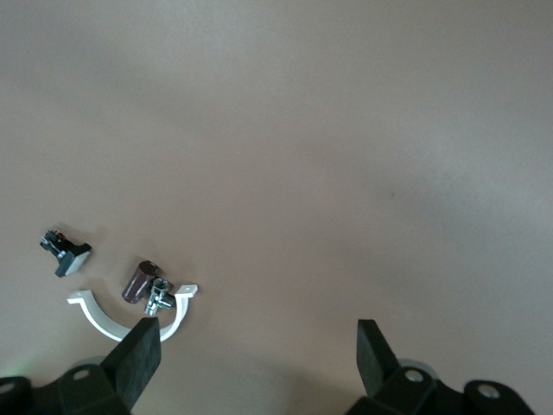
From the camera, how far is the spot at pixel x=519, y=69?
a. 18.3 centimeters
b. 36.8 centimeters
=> b
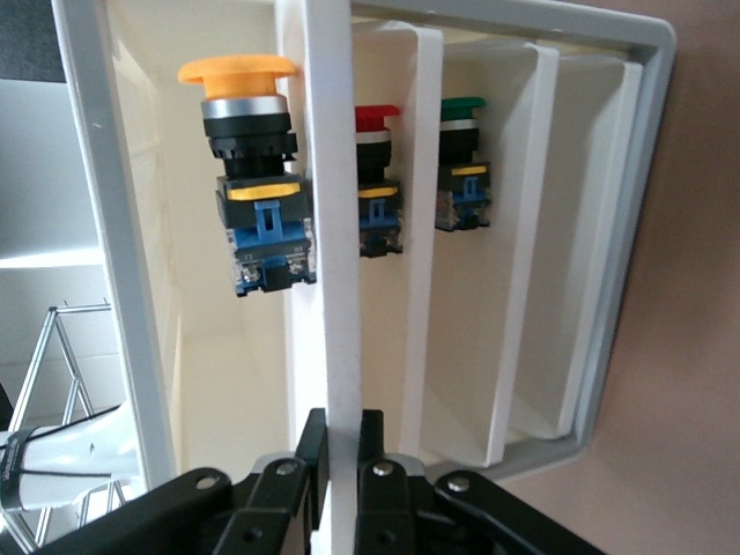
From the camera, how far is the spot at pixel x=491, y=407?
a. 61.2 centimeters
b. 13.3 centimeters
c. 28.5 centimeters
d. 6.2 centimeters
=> c
